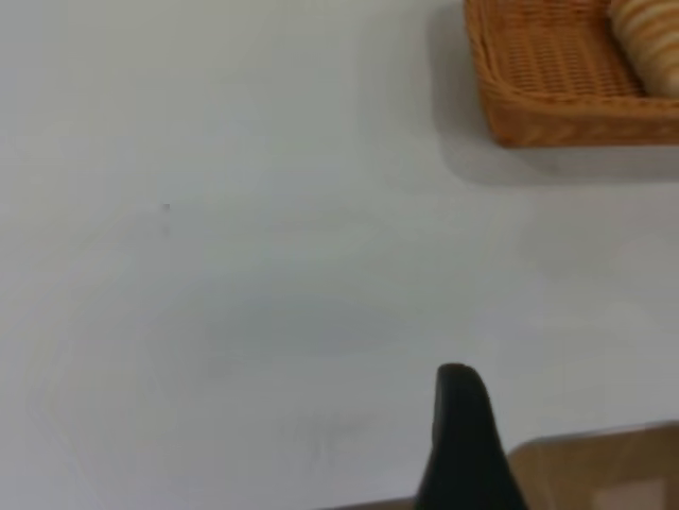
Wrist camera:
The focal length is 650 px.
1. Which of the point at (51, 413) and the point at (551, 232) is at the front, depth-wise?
The point at (51, 413), by the look of it.
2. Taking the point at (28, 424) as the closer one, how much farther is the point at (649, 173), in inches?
It's 4.2 inches deeper.
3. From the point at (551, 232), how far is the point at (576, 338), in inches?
3.3 inches
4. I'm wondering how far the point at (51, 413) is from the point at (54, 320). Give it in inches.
2.5 inches
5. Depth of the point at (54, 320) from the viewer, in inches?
Depth: 17.4 inches.
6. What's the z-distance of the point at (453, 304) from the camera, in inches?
Close to 18.0 inches.
